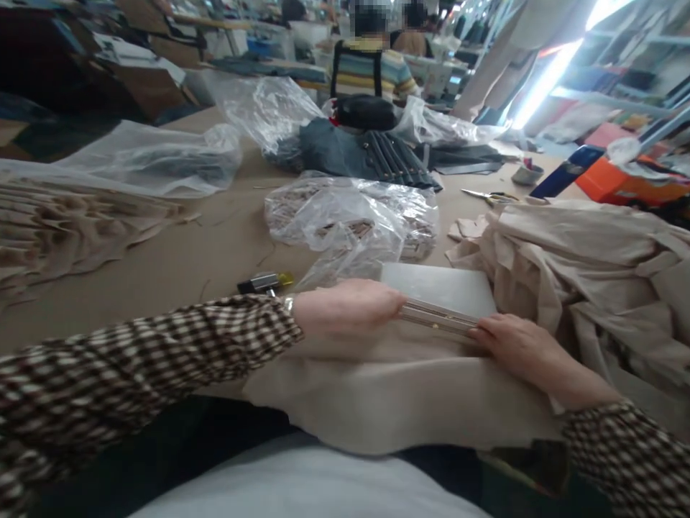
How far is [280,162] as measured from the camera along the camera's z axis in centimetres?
60.0

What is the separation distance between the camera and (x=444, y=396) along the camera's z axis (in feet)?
0.749

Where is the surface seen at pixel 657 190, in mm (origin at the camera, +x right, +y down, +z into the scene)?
(1000, -297, 553)

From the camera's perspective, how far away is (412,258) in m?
0.439

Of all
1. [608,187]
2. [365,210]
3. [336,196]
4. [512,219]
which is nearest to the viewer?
[365,210]

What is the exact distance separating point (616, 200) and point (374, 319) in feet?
3.351

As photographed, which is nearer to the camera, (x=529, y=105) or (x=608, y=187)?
(x=608, y=187)

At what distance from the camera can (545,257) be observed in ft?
1.021

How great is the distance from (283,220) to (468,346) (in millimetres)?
420

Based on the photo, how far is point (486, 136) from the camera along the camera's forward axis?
0.784 m

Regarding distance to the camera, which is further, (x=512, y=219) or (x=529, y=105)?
(x=529, y=105)

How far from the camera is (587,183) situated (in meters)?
0.636

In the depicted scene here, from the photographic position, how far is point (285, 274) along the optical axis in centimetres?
40.1

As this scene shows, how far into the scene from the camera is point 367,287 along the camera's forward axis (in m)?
0.267

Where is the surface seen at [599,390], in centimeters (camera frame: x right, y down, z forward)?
(23.4, 16.3, 16.4)

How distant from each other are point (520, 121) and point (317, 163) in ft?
3.030

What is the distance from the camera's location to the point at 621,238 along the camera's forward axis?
284 mm

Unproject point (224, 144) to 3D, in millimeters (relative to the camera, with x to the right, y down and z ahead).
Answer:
(-309, -403, 682)

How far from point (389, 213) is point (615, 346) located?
42.3cm

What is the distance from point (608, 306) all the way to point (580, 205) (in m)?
0.249

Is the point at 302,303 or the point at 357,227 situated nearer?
the point at 302,303

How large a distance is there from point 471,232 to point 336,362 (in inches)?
17.38

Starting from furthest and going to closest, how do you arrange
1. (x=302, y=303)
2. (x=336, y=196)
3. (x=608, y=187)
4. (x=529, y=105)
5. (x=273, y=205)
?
(x=529, y=105), (x=608, y=187), (x=273, y=205), (x=336, y=196), (x=302, y=303)
